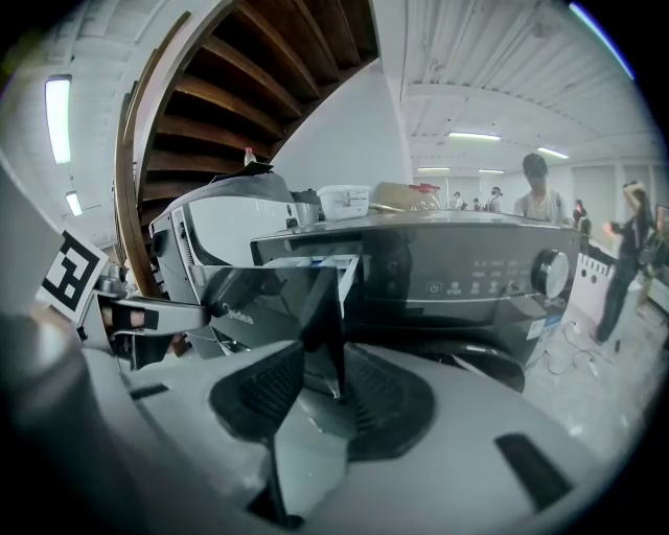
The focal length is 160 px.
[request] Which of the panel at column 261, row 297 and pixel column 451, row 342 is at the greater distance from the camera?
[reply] pixel column 451, row 342
